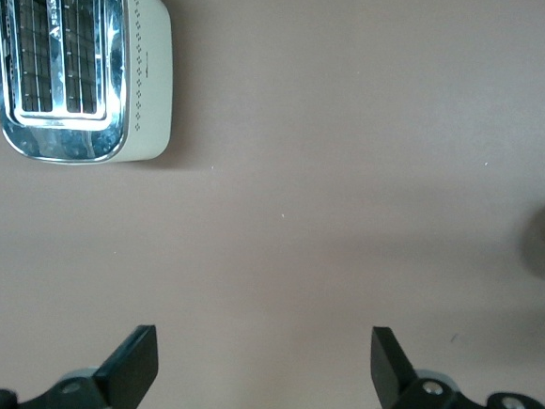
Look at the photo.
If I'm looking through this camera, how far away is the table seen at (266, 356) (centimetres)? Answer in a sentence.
The table seen at (266, 356) sits about 64.9 centimetres away.

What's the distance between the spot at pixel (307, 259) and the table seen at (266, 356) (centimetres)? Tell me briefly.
19.5 centimetres or so.

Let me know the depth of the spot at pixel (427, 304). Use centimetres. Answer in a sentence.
It's 61.8 centimetres away.

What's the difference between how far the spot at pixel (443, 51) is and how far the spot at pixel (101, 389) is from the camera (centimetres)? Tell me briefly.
by 44.3 centimetres

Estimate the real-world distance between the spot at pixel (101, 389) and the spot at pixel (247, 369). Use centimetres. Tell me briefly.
Looks like 59.2 centimetres.

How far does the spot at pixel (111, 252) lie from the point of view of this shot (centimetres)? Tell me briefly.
63.7 centimetres, roughly.

